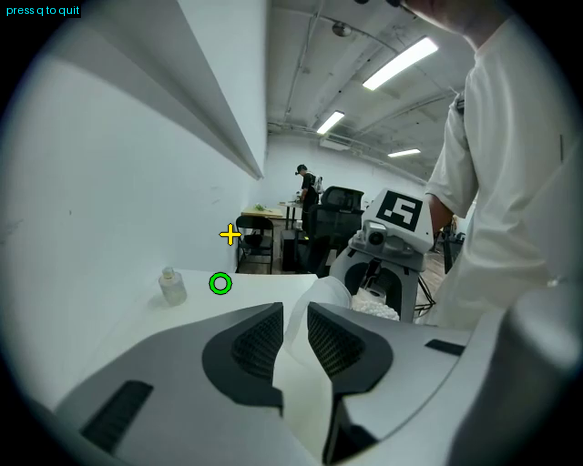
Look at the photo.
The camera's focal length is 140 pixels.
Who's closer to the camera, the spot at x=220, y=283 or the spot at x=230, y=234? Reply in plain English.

The spot at x=220, y=283.

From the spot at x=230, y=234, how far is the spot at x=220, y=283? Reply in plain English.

Just about 1.08m.

